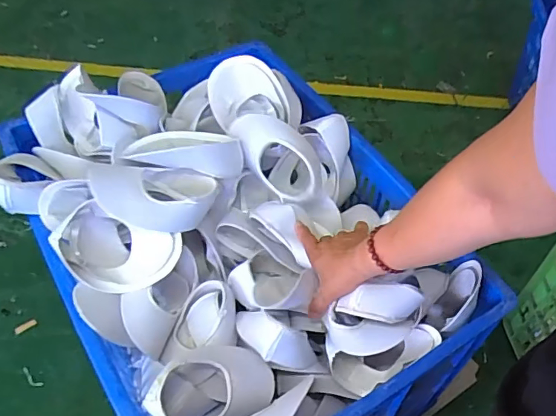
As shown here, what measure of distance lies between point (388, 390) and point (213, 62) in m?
0.635

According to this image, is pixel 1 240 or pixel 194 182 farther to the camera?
pixel 1 240

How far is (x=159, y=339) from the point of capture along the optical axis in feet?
2.021

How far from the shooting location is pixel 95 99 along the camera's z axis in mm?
691

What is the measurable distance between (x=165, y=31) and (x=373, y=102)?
70.7cm

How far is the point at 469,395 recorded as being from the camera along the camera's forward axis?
2.929 ft

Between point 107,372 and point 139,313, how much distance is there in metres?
0.089

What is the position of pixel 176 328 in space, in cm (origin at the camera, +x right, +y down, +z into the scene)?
(-13.1, 15.9, 63.7)

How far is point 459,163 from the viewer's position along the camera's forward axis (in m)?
0.402

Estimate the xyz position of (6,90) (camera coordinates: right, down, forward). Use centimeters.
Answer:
(-75.1, -32.0, 148.1)

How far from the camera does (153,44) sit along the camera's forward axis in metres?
1.612

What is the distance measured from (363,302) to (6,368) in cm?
76.0

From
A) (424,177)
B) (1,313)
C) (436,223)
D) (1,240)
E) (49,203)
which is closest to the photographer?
(436,223)

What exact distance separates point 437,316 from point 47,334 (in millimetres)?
787

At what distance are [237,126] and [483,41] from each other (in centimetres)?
131.7

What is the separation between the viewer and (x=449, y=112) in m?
1.448

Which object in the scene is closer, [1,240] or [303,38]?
[1,240]

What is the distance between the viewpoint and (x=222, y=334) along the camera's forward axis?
1.997ft

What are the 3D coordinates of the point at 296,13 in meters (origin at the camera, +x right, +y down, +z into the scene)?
(0.072, -0.673, 1.777)

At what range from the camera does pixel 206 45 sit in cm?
169.2

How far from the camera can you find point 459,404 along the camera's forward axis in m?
0.886

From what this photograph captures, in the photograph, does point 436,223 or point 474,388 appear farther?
point 474,388

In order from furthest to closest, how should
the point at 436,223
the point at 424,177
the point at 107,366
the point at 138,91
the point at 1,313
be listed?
1. the point at 424,177
2. the point at 1,313
3. the point at 138,91
4. the point at 107,366
5. the point at 436,223
